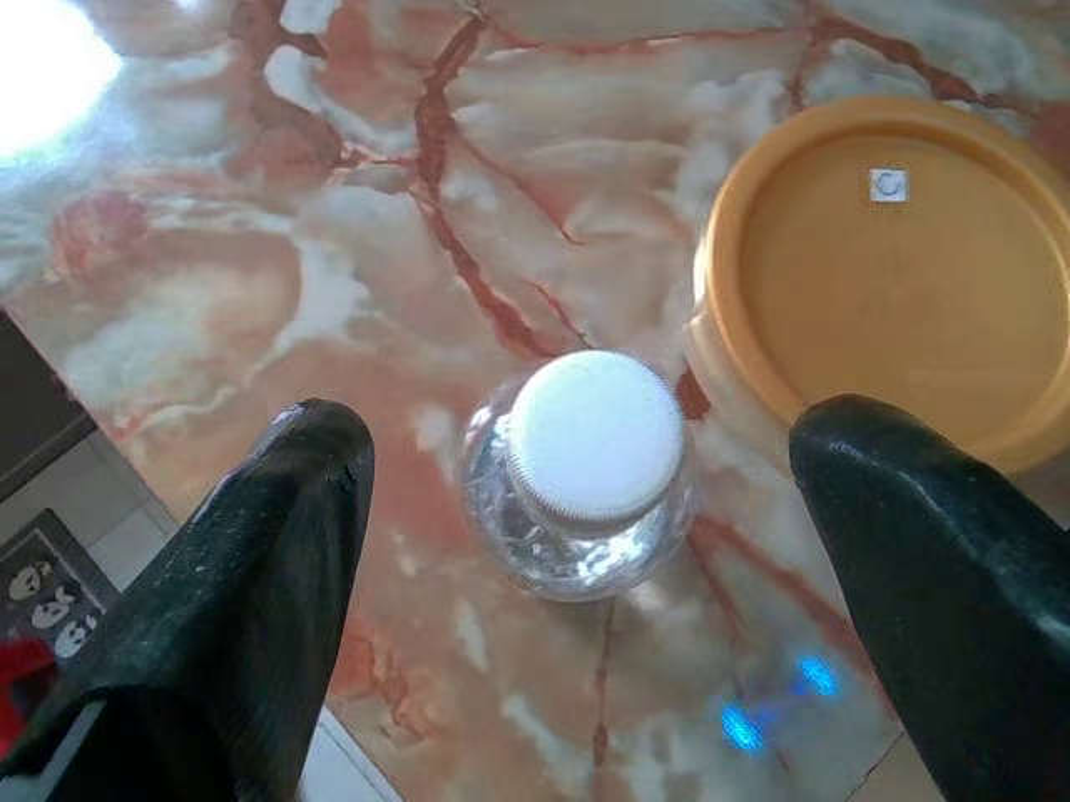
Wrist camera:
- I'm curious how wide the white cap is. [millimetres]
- about 27 millimeters
